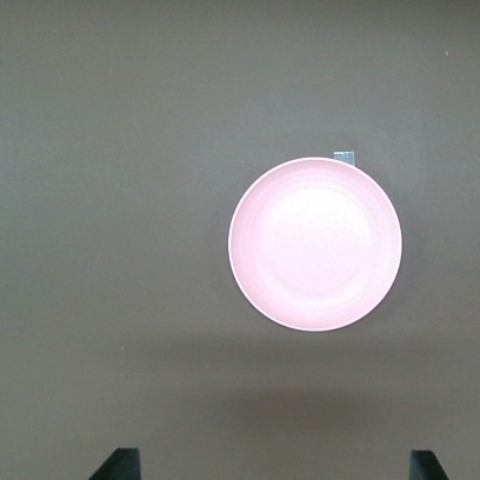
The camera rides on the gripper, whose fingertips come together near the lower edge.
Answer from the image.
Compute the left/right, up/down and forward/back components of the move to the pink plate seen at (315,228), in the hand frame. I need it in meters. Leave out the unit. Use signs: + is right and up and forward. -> [0.023, 0.098, 0.382]
